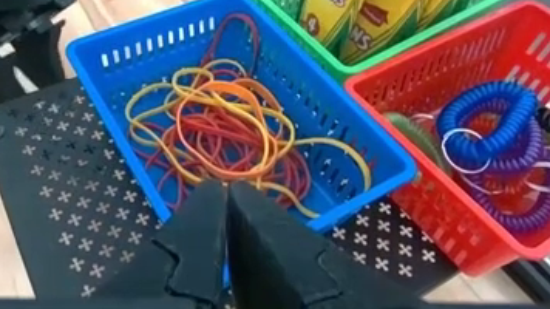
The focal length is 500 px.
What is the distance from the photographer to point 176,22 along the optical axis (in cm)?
28.3

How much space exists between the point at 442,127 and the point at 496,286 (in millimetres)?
201

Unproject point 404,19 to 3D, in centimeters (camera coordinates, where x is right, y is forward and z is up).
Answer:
(7.2, 29.6, 7.7)

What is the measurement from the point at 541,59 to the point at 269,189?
0.192m

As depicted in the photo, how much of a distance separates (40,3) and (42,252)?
0.205 metres

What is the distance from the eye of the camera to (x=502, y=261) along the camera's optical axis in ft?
0.811

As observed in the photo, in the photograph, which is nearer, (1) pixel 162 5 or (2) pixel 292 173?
(2) pixel 292 173

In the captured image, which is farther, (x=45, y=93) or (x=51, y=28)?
(x=51, y=28)

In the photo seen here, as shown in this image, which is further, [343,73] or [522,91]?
[522,91]

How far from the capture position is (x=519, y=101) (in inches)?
11.29

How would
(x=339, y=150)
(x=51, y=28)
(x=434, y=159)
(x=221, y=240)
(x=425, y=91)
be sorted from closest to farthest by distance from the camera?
1. (x=221, y=240)
2. (x=339, y=150)
3. (x=434, y=159)
4. (x=425, y=91)
5. (x=51, y=28)

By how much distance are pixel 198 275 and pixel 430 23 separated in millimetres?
282

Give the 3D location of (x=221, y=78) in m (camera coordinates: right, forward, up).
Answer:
(-0.034, 0.310, 0.048)

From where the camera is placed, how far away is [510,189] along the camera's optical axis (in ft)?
0.934

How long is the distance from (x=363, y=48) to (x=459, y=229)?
127 millimetres

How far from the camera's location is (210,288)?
6.2cm

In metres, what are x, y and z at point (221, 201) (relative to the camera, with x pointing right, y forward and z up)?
(-0.010, 0.092, -0.008)

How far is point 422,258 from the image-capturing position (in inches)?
10.80

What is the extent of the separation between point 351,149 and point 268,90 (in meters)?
0.069

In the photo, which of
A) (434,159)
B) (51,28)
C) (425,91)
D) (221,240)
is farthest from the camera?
(51,28)

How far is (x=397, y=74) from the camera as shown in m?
0.286

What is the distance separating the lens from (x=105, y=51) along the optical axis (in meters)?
0.265

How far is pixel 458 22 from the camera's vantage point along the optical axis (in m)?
0.303
